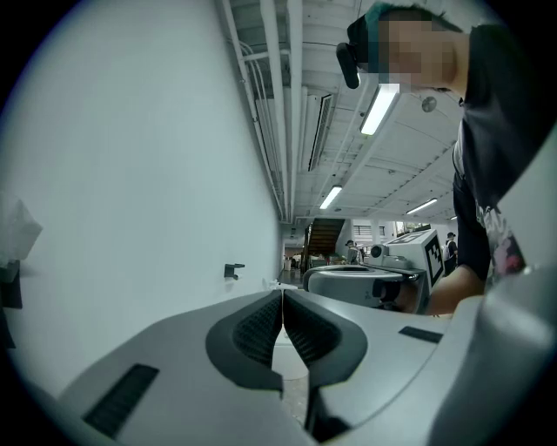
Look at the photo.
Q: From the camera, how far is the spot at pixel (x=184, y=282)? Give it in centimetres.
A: 48.9
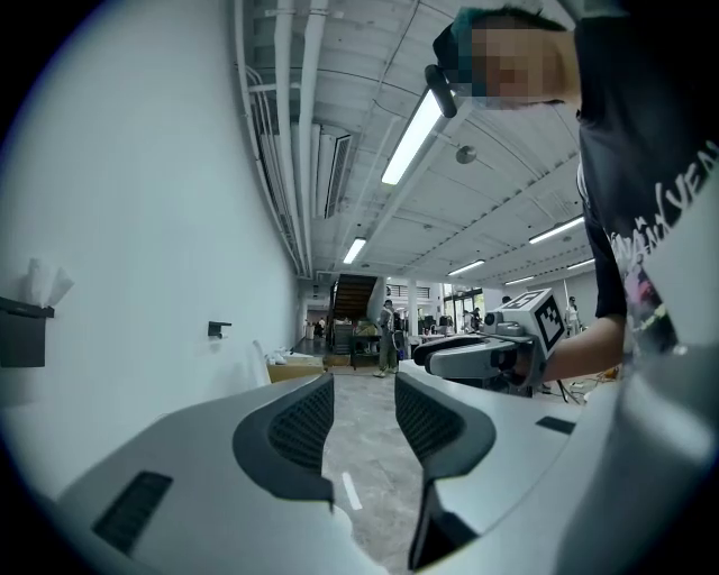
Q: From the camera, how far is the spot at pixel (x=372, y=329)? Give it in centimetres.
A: 473.8
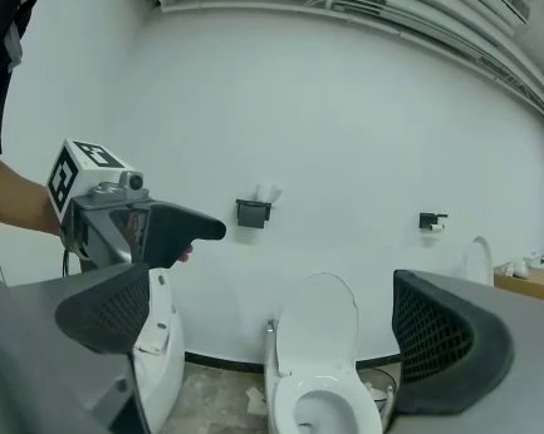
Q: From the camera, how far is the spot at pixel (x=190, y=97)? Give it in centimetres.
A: 100.0
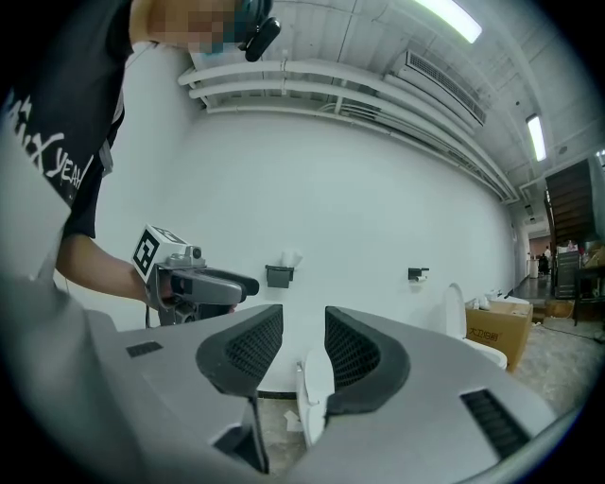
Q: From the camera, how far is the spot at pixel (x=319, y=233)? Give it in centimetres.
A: 104.4
